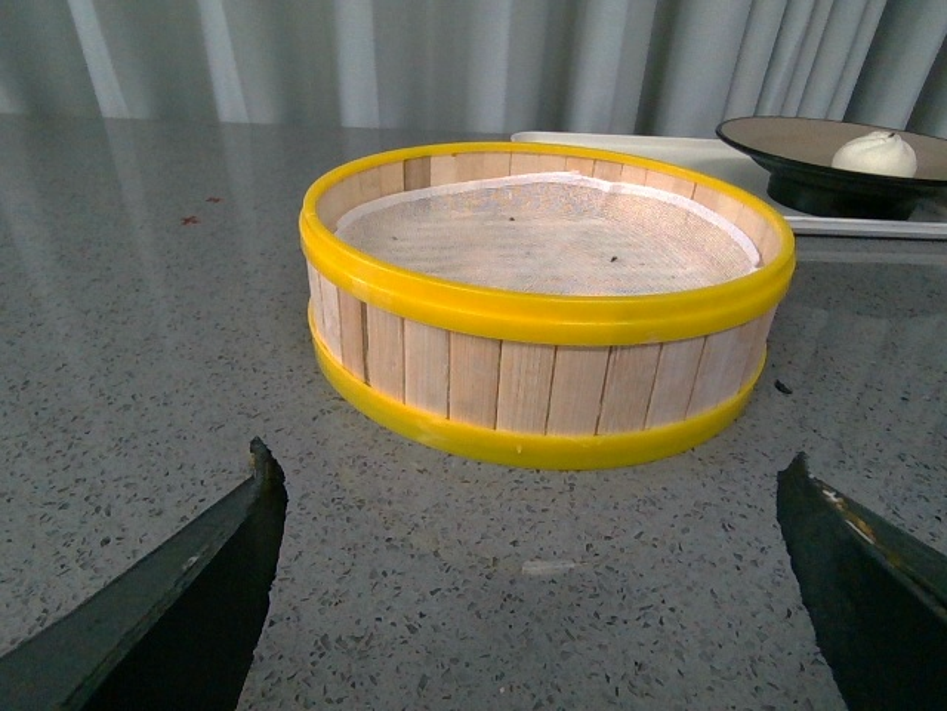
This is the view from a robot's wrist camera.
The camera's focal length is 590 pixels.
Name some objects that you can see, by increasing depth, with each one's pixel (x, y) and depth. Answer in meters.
- round wooden yellow container: [500, 376], 0.196 m
- white garlic bulb: [887, 153], 0.423 m

